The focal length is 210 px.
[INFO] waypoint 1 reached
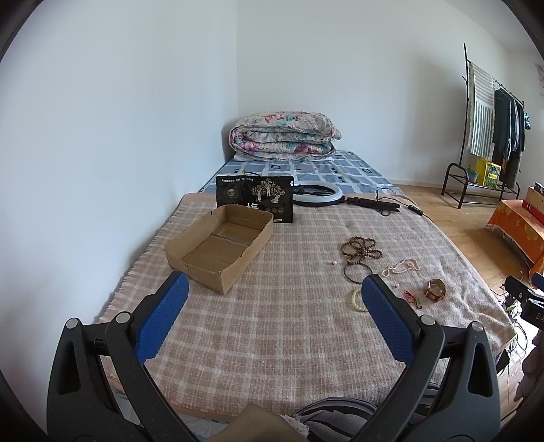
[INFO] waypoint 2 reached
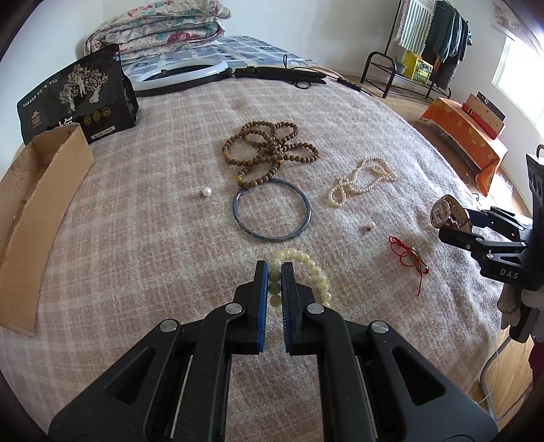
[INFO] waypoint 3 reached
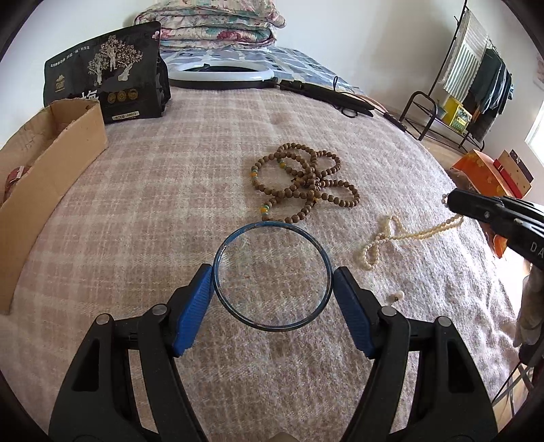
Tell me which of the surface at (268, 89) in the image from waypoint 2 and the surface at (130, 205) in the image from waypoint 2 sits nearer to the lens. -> The surface at (130, 205) in the image from waypoint 2
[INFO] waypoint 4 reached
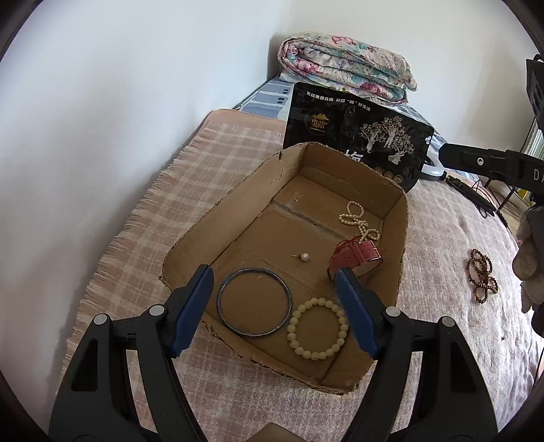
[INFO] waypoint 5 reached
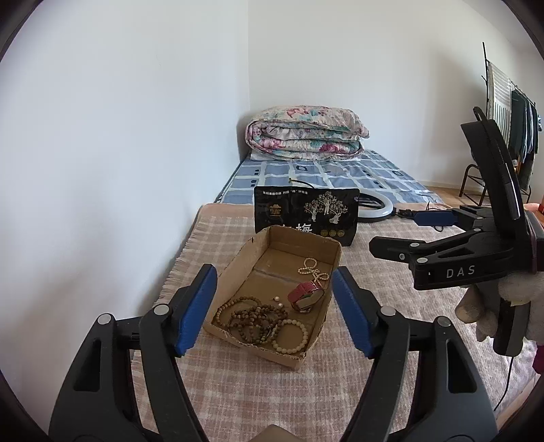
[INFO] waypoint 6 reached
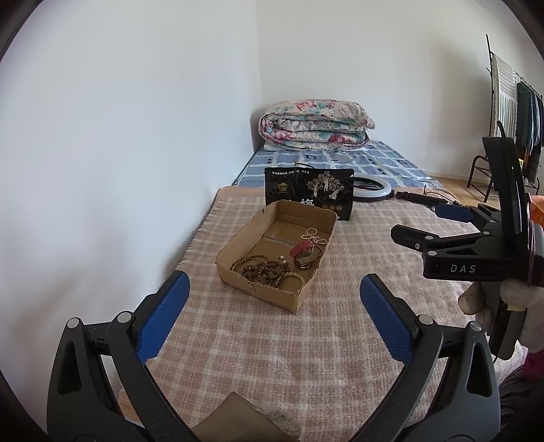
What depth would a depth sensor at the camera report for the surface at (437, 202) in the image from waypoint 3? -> ~24.9 centimetres
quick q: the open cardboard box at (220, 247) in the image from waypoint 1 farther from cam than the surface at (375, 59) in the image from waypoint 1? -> No
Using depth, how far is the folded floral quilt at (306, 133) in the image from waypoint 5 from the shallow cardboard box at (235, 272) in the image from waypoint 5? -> ~101.3 centimetres
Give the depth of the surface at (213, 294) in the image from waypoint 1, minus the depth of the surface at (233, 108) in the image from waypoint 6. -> -46.9 centimetres
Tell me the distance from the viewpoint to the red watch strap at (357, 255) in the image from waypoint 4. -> ~17.3 centimetres
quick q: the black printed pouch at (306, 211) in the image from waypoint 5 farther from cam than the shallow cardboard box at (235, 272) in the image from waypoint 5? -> Yes
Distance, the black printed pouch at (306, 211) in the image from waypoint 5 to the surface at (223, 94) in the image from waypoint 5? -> ~70.7 centimetres
